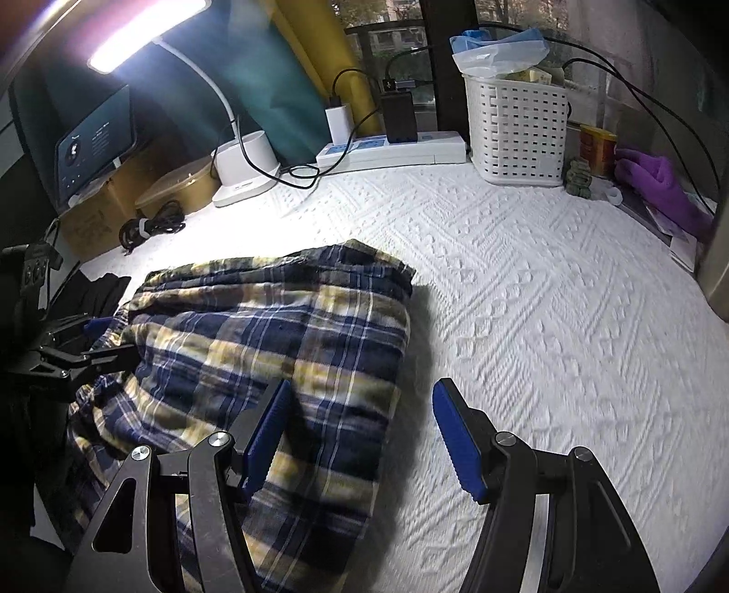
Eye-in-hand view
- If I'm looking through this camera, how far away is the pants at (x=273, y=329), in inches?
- 5 inches
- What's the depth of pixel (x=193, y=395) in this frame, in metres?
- 0.12 metres
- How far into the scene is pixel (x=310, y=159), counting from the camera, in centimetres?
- 34 centimetres
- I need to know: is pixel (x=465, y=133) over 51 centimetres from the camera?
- No
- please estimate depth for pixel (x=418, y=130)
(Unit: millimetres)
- 301 millimetres
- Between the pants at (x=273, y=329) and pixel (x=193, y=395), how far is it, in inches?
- 2 inches
